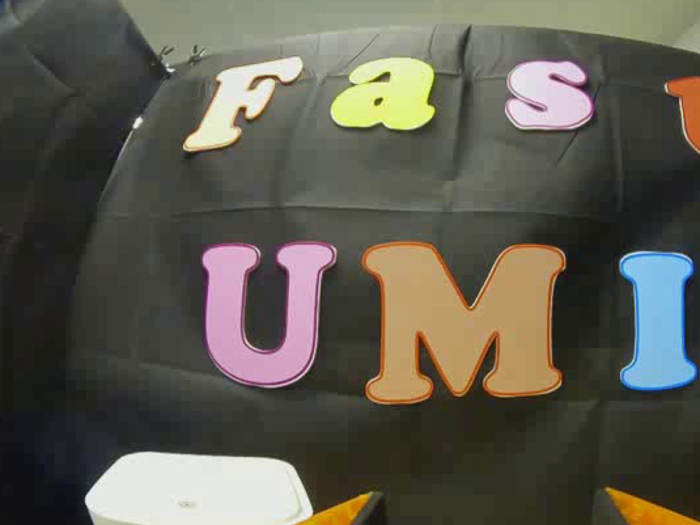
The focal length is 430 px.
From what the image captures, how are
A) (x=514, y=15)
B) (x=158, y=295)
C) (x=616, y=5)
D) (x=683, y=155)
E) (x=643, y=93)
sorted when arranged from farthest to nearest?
(x=514, y=15)
(x=616, y=5)
(x=158, y=295)
(x=643, y=93)
(x=683, y=155)

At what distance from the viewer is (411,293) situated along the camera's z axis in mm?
657

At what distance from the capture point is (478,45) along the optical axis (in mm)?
812

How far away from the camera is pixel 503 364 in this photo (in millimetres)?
607

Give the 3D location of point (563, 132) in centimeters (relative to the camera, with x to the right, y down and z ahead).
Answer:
(37.8, -29.0, 67.0)

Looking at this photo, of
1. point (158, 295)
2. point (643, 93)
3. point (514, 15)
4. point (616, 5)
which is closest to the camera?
point (643, 93)

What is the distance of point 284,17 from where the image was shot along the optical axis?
6.615ft

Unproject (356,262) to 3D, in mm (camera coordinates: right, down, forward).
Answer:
(11, 0, 722)

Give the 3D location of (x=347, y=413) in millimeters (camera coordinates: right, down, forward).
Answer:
(-18, 288, 674)

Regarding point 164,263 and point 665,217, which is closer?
point 665,217

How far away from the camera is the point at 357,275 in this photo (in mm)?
716

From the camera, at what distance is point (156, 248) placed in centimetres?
88.7

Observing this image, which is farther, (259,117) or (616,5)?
(616,5)

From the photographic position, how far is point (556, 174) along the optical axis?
64.6cm

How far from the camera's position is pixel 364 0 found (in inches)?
72.81

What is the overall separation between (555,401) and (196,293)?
71.8 cm

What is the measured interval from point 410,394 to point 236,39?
2544 mm

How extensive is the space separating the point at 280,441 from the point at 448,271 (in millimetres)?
470

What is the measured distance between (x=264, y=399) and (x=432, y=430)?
1.031 ft

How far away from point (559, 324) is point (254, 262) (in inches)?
22.06

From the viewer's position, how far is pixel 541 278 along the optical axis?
23.96 inches

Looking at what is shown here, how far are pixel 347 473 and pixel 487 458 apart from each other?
0.837ft

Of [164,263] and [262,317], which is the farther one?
[164,263]
